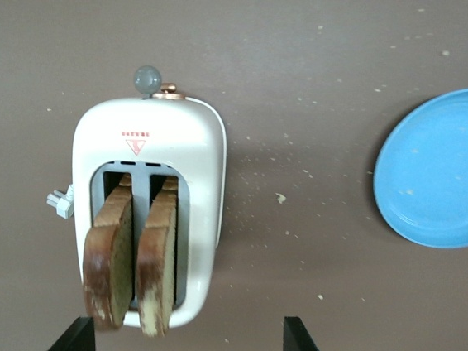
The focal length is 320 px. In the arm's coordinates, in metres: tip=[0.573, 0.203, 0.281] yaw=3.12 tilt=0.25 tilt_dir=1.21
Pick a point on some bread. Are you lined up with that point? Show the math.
Bread: at (107, 258)
Where the gripper would land: (211, 222)
Error right in the image ≈ -0.069 m
Error up in the image ≈ 0.002 m
Image right, in the arm's axes = (cos(yaw), sin(yaw)) = (cos(3.12), sin(3.12)) = (-1.000, 0.022)
Image up, in the arm's axes = (-sin(yaw), cos(yaw)) = (-0.022, -1.000)
Move = error right * image right + error up * image up = -0.069 * (-1.000, 0.022) + 0.002 * (-0.022, -1.000) = (0.069, -0.004) m
Goal = tip + move = (0.573, 0.203) + (0.069, -0.004) = (0.642, 0.199) m
Distance to move = sqrt(0.069^2 + (-0.004)^2) = 0.069 m
Lined up (within 0.02 m)? 0.069 >= 0.02, so no
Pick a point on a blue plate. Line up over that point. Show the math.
Blue plate: at (423, 169)
Where the gripper would land: (211, 222)
Error right in the image ≈ 0.259 m
Error up in the image ≈ 0.018 m
Image right, in the arm's axes = (cos(yaw), sin(yaw)) = (cos(3.12), sin(3.12)) = (-1.000, 0.022)
Image up, in the arm's axes = (-sin(yaw), cos(yaw)) = (-0.022, -1.000)
Move = error right * image right + error up * image up = 0.259 * (-1.000, 0.022) + 0.018 * (-0.022, -1.000) = (-0.259, -0.012) m
Goal = tip + move = (0.573, 0.203) + (-0.259, -0.012) = (0.314, 0.191) m
Distance to move = sqrt((-0.259)^2 + (-0.012)^2) = 0.259 m
Lined up to begin with (within 0.02 m)? 0.259 >= 0.02, so no
